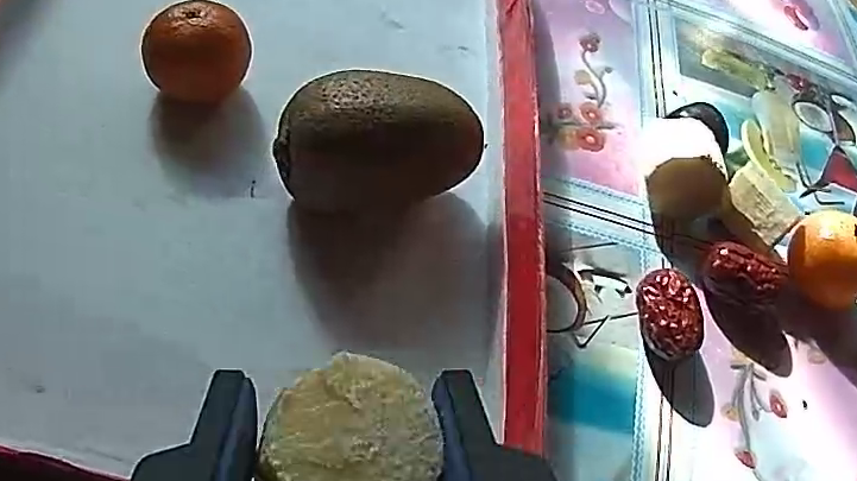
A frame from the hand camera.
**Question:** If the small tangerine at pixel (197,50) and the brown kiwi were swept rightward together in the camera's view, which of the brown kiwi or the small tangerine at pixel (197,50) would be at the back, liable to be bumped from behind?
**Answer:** the small tangerine

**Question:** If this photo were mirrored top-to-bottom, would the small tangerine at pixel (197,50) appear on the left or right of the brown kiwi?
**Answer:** left

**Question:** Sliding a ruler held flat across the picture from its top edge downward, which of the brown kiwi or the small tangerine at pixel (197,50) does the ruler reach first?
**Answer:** the small tangerine

